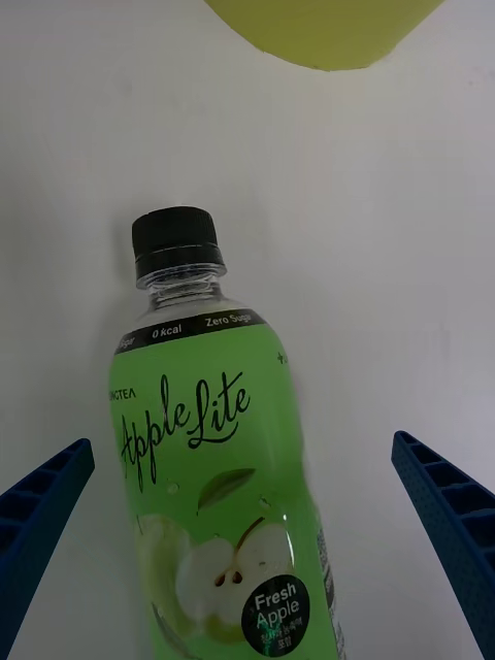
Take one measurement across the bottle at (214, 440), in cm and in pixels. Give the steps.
True size: about 5.8 cm
Edge pixels: (120, 458), (300, 425)
Size in pixels = sqrt((300 - 120)^2 + (458 - 425)^2) = 183 px
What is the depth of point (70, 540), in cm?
15.1
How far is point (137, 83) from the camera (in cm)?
18.3
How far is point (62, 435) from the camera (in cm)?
15.4
